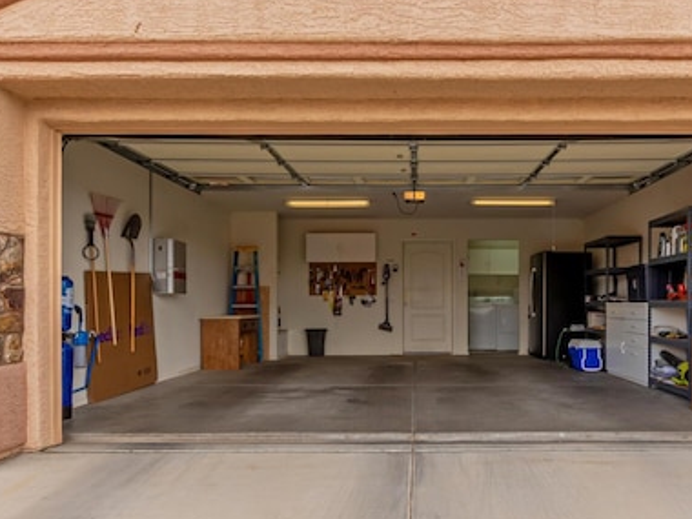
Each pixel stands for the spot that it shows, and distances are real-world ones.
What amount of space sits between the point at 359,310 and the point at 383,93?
7.43 m

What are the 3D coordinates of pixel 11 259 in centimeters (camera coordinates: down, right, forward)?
(2, -210, 395)

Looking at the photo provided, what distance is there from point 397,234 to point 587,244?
3.54 metres

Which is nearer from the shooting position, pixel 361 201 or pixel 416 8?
pixel 416 8

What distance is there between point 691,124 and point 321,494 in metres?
3.35

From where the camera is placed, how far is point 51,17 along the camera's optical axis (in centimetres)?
378

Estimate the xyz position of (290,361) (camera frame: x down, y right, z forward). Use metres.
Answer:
(1.72, -0.91, 9.72)

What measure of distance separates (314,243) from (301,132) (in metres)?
6.65

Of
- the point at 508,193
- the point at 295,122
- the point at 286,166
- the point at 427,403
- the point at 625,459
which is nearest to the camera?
the point at 625,459

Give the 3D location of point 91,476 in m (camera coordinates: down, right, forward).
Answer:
(1.24, -1.44, 3.39)

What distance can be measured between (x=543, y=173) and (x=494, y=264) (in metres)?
4.85

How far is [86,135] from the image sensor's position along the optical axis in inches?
174

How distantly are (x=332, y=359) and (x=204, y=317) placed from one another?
233cm

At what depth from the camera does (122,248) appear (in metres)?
6.59

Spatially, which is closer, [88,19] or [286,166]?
[88,19]

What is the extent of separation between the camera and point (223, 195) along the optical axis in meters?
8.85

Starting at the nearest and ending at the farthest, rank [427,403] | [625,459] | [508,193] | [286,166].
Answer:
[625,459]
[427,403]
[286,166]
[508,193]

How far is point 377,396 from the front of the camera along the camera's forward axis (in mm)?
5799

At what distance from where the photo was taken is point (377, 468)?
3.31 meters

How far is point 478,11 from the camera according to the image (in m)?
3.48

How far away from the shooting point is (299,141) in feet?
16.9

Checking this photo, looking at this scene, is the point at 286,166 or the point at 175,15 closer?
the point at 175,15

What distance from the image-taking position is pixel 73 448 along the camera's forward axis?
4.00 meters
